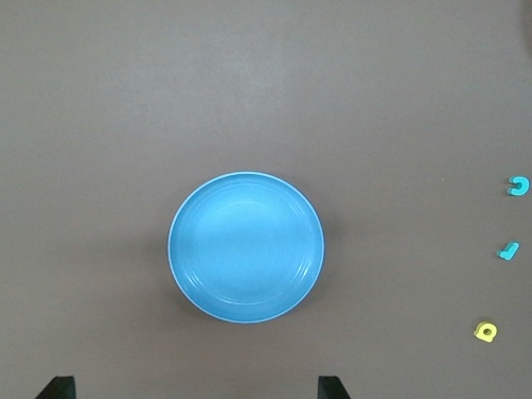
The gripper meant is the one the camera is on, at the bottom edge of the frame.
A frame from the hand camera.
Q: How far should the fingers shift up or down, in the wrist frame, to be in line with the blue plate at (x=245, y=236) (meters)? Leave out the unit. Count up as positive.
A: +0.021
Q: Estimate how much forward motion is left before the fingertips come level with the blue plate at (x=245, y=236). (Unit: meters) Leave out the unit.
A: 0.373
